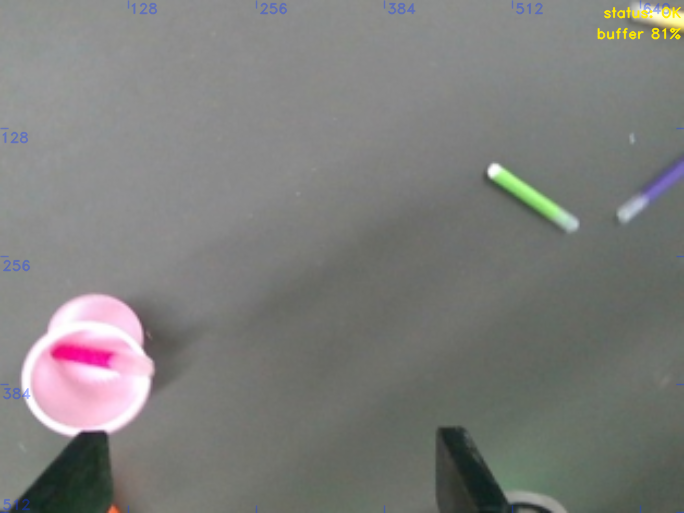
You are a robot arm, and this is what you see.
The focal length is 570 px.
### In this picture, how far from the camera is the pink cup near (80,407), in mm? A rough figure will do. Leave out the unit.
448

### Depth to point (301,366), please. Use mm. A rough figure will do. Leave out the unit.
577

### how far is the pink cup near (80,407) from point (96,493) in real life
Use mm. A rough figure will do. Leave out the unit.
348

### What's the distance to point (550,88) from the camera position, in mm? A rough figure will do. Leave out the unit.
617

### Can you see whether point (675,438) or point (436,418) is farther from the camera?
point (675,438)

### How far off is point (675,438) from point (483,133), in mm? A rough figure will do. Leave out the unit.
511

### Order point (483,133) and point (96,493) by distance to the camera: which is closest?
point (96,493)

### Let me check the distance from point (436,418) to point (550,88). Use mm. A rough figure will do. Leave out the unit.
384

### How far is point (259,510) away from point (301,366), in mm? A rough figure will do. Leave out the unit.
162

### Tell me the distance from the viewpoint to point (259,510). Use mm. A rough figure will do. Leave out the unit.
591

